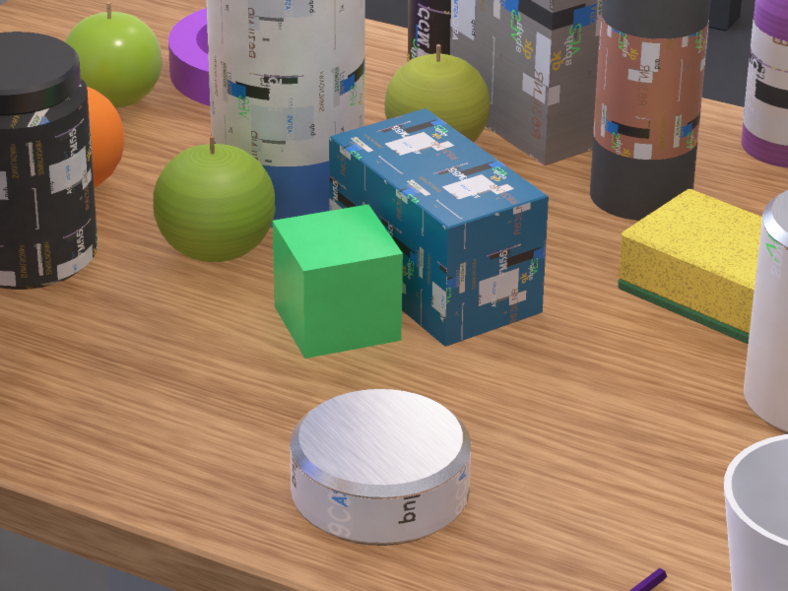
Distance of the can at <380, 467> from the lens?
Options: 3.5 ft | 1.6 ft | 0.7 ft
3.5 ft

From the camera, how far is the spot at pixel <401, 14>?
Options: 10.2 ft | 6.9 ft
10.2 ft

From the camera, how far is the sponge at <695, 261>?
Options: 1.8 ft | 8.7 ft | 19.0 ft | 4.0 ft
4.0 ft

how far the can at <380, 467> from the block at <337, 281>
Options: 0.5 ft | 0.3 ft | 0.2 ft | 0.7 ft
0.5 ft

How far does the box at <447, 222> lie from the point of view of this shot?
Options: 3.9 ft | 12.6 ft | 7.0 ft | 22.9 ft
3.9 ft

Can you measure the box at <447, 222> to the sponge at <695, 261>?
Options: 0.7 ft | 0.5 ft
0.5 ft

